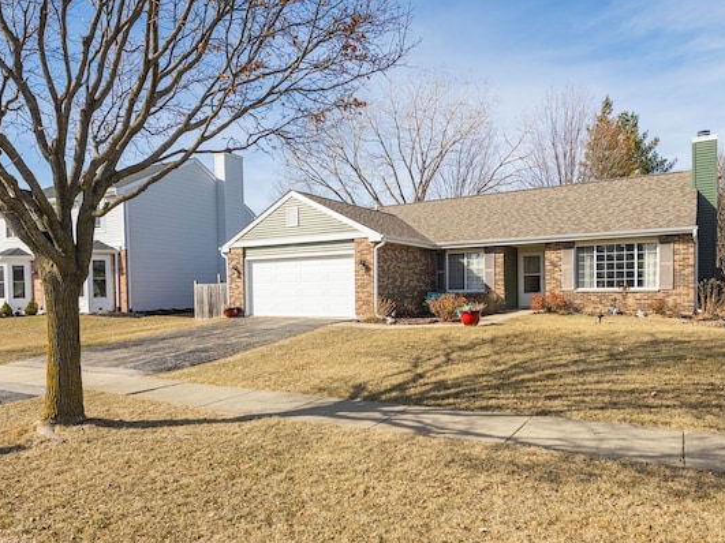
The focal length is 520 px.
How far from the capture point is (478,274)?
19.1 meters

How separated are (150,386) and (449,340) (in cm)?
609

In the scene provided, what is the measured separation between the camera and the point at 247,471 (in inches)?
185

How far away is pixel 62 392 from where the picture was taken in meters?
6.34

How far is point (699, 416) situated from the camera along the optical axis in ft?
19.2

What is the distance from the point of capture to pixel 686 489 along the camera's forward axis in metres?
3.95

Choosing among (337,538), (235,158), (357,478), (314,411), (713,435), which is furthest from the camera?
(235,158)

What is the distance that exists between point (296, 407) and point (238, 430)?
46.5 inches

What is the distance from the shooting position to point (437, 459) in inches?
190

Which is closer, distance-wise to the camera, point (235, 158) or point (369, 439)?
point (369, 439)

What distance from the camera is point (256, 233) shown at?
61.8 ft

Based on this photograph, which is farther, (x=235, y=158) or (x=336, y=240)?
(x=235, y=158)

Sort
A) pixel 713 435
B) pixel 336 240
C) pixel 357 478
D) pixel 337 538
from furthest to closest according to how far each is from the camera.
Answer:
pixel 336 240
pixel 713 435
pixel 357 478
pixel 337 538

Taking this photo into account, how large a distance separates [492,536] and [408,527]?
1.83 ft

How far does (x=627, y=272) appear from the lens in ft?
53.4

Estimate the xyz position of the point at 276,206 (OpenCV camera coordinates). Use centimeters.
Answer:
(-301, -226, 1843)

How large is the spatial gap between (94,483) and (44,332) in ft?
55.0

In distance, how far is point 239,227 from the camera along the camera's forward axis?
1141 inches

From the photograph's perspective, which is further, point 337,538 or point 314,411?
point 314,411

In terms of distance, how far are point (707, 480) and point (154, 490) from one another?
4.48m

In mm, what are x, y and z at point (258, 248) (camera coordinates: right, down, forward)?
(-3736, -805, 18950)

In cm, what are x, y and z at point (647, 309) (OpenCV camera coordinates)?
(855, 113, 1560)

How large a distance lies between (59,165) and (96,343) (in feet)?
31.1
